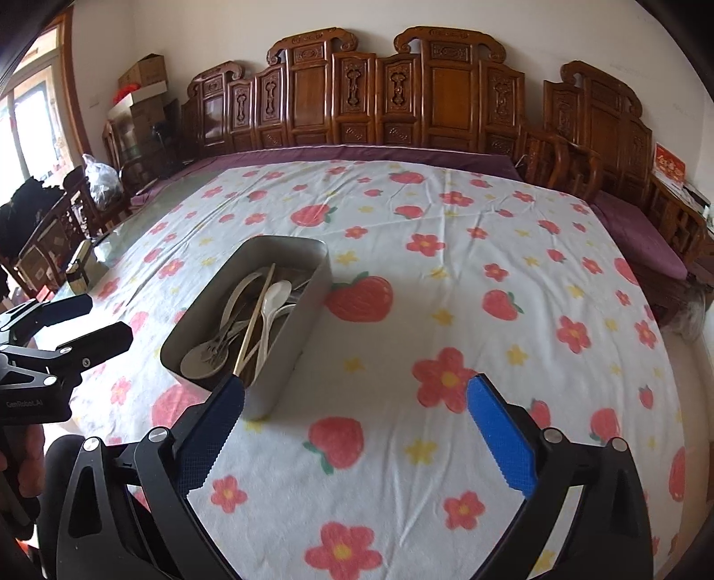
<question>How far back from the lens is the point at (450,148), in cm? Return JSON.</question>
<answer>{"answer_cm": 107.3}</answer>
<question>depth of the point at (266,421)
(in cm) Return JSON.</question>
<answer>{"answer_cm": 22.6}</answer>
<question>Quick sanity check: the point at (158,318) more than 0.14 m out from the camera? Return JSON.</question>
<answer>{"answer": true}</answer>
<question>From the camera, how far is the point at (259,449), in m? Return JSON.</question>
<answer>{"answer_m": 0.207}</answer>
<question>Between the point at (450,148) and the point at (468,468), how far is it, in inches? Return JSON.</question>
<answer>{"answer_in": 50.1}</answer>
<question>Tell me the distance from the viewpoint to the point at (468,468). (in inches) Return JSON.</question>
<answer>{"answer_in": 7.2}</answer>
